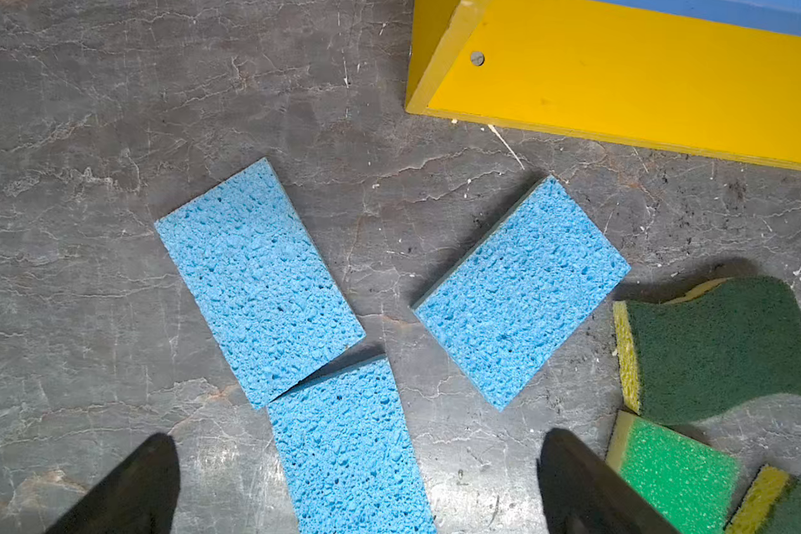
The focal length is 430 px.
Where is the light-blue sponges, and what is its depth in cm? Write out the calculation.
Position in the image: (357, 484)
Edges: (294, 508), (419, 473)
Size in pixels = sqrt((419 - 294)^2 + (508 - 473)^2) = 130 px
True size ≈ 7.4 cm
Distance from the camera = focal length * true size / size in pixels = 430 * 7.4 / 130 = 24.5 cm
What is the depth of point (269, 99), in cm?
27.9
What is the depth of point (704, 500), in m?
0.254
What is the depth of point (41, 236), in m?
0.259
